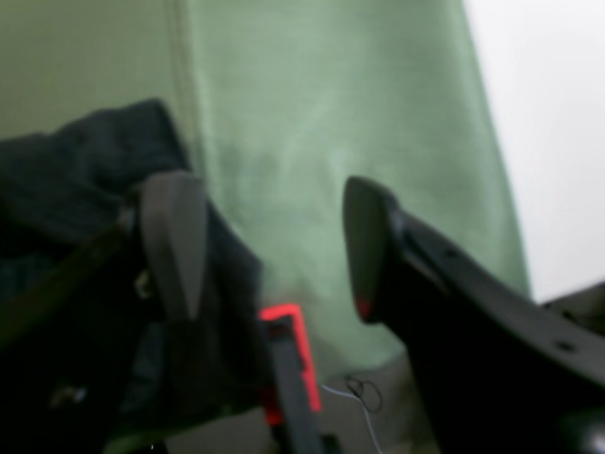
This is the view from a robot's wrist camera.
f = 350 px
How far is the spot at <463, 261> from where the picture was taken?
7.5cm.

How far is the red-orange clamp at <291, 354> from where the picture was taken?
15.7cm.

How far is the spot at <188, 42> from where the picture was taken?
18.2cm.

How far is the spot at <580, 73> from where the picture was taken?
23.2cm.

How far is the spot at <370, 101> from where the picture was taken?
20.0cm.

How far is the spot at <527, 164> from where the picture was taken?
21.4cm.

